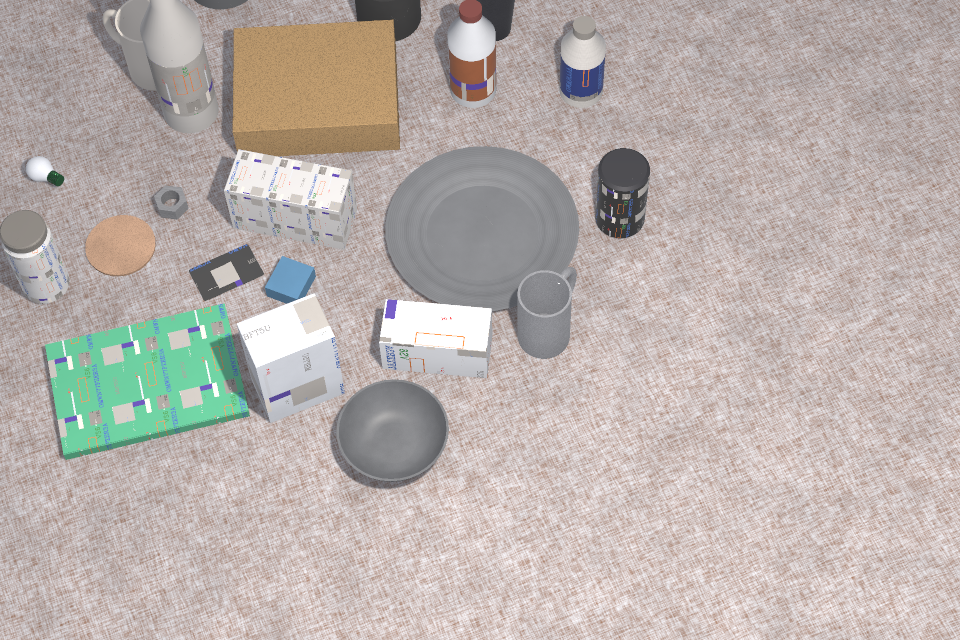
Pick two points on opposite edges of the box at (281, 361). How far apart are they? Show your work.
Actual size ≈ 10.8 cm
Endpoints: (250, 374), (335, 341)
Size in the image = √((335 - 250)² + (374 - 341)²) = 91 px
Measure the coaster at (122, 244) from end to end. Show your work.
Actual size ≈ 9.2 cm
Endpoints: (89, 261), (151, 230)
Size in the image = √((151 - 89)² + (261 - 230)²) = 69 px
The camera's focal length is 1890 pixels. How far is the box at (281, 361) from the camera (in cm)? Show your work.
Depth = focal length × actual size / size in the image = 1890 × 10.8 / 91 = 224.3 cm
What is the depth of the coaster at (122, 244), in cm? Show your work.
Depth = focal length × actual size / size in the image = 1890 × 9.2 / 69 = 252.0 cm
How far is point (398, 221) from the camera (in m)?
2.491
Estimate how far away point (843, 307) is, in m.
2.434
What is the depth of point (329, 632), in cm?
223.3
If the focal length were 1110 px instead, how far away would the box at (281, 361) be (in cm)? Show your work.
Depth = focal length × actual size / size in the image = 1110 × 10.8 / 91 = 131.7 cm
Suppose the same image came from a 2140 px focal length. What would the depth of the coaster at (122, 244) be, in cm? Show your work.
Depth = focal length × actual size / size in the image = 2140 × 9.2 / 69 = 285.3 cm
